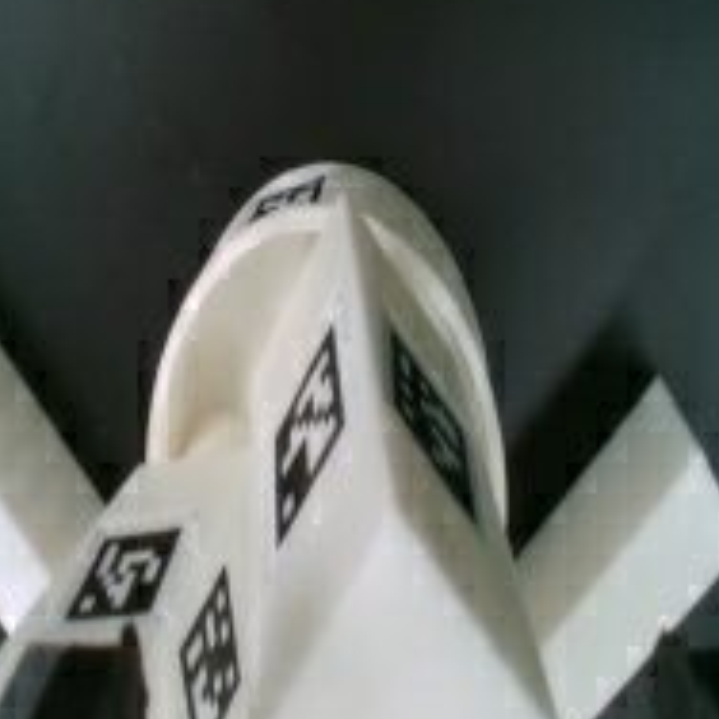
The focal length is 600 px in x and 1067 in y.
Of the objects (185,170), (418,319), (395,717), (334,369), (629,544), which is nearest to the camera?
(395,717)

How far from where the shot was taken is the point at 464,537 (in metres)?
0.10

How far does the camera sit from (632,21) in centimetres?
16.7

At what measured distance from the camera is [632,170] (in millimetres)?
175

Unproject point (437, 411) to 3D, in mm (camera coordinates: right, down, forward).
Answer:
(15, 6, 117)

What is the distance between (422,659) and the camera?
0.292 ft

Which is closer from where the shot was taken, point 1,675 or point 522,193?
point 1,675

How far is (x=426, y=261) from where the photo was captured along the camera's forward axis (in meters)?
0.15

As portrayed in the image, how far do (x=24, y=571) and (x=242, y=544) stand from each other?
0.07 m

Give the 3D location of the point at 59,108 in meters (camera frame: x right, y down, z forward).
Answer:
(-0.091, -0.043, 0.184)

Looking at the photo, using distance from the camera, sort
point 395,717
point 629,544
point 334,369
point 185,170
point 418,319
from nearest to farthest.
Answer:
point 395,717
point 334,369
point 418,319
point 629,544
point 185,170

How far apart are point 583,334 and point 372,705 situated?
12.0 cm

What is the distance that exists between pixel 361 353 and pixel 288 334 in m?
0.04

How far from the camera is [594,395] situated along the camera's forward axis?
0.619ft

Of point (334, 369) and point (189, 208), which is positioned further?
point (189, 208)

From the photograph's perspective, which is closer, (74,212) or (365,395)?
(365,395)

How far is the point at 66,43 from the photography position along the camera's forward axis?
180 millimetres

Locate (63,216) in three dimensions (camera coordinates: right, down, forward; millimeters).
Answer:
(-93, -25, 191)

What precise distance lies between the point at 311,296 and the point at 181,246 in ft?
0.24

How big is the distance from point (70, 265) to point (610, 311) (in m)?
0.17

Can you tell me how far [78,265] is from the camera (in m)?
0.19

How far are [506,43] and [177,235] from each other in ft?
0.34

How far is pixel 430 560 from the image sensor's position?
0.282 feet
